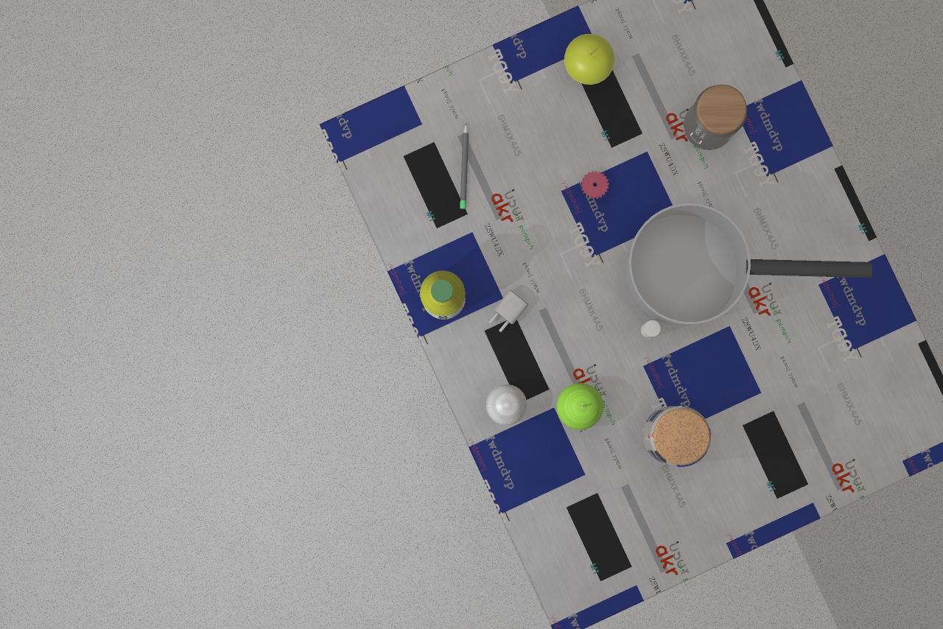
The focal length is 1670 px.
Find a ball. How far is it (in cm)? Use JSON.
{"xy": [506, 404], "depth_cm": 236.9}
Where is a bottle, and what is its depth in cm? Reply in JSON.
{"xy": [443, 294], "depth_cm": 228.6}
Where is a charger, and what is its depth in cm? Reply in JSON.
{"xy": [510, 308], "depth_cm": 241.2}
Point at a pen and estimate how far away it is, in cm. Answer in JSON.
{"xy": [464, 168], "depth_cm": 243.8}
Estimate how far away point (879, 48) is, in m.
3.142
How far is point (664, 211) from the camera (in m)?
2.347
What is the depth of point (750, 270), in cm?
234.4
